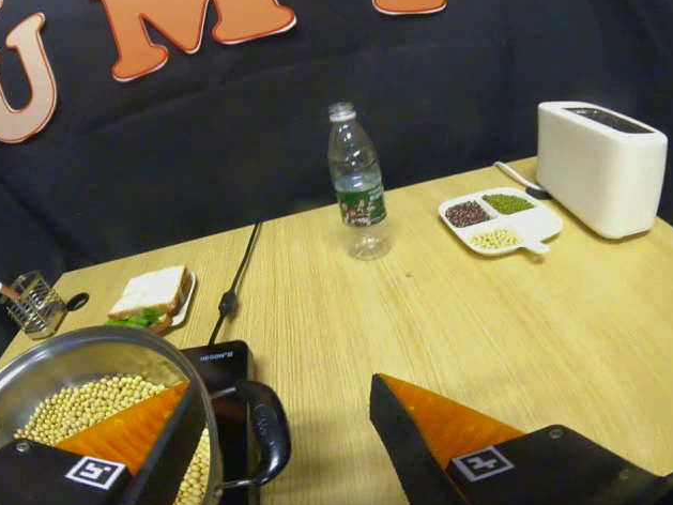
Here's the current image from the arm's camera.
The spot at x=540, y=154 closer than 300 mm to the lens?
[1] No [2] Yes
1
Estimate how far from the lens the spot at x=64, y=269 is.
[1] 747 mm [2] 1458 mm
1
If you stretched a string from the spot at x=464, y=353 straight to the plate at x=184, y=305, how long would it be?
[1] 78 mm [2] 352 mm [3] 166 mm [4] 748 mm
2
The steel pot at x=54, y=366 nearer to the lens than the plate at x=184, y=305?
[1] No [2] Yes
2
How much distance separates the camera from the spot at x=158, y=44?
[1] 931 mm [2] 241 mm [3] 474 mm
3
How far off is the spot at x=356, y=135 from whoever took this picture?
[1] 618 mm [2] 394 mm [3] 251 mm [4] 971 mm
2
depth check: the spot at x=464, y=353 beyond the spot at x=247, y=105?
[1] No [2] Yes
1
